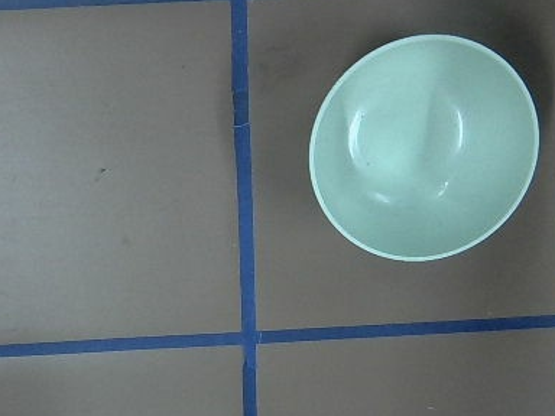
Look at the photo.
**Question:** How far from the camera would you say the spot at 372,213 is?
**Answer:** It's about 0.438 m away.

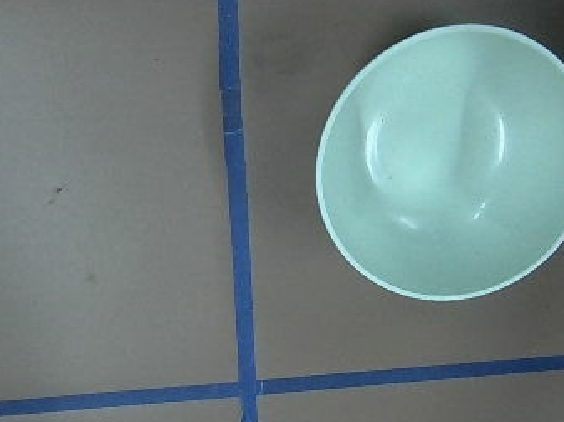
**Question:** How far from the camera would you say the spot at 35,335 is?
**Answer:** It's about 0.436 m away.

